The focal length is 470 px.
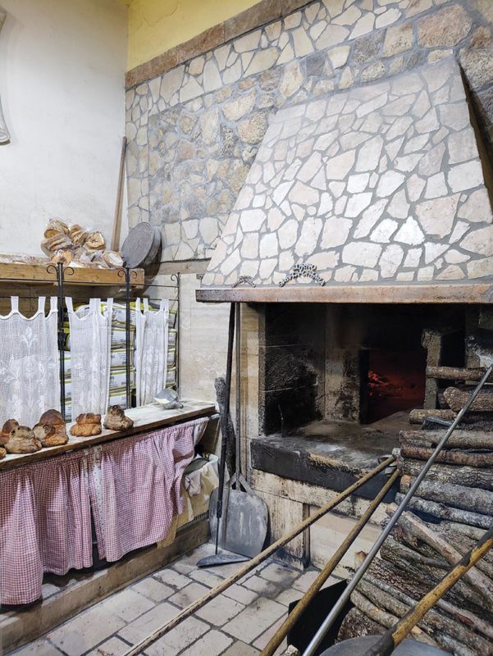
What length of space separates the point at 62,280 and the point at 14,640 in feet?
8.81

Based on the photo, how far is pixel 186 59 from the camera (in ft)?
16.3

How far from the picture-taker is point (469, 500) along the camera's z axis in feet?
7.90

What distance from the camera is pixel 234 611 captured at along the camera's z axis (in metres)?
3.35

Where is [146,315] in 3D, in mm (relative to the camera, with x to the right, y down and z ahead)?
(-1002, -127, 4684)

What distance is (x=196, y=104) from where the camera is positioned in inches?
194

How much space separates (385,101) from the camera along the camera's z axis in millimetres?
3486

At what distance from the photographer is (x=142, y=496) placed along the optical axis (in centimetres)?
380

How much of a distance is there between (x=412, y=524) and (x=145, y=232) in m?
4.03

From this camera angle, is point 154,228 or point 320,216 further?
point 154,228

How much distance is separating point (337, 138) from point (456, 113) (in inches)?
34.4

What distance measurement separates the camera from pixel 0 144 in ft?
14.6

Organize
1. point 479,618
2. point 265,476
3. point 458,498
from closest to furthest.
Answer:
point 479,618 → point 458,498 → point 265,476

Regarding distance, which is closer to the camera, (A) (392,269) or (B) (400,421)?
(A) (392,269)

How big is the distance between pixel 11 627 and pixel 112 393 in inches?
78.0

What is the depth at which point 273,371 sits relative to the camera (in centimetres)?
435

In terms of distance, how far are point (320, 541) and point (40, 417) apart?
250cm

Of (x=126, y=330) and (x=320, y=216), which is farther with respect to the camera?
(x=126, y=330)

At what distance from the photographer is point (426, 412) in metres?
3.08

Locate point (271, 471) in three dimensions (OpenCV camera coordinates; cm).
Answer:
(22, 125, 409)

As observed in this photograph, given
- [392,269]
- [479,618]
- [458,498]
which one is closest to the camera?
[479,618]

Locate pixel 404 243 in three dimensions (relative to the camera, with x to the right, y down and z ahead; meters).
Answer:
(1.02, -0.54, 3.00)

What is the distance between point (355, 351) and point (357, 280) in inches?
68.2
